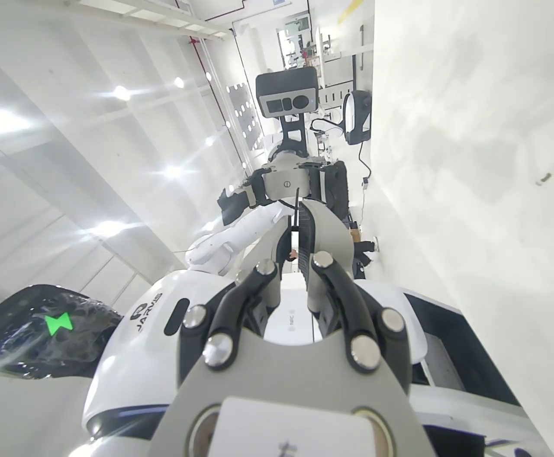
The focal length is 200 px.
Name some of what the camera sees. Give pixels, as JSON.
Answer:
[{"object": "thin black plastic zip tie", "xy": [297, 214]}]

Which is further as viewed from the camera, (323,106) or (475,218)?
(323,106)

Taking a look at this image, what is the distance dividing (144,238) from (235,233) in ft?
15.614

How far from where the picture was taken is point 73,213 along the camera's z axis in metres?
3.282

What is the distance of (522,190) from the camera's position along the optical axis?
0.540 feet

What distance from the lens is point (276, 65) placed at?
5.630 m

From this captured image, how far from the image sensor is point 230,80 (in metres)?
6.092

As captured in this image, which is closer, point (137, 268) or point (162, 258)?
point (137, 268)

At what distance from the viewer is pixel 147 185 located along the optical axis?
4.227m

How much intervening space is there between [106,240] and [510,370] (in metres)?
5.212

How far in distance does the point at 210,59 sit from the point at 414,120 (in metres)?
7.575

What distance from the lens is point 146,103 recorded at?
4287 mm

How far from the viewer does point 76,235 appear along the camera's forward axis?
337.4cm

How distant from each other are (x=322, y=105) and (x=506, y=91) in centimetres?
360.2

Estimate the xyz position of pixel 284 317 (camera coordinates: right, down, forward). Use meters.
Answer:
(-0.018, 0.208, 0.386)

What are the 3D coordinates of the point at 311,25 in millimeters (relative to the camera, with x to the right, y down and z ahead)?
(453, -4809, 4926)

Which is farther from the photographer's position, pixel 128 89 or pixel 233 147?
pixel 233 147

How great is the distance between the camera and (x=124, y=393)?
0.303 meters
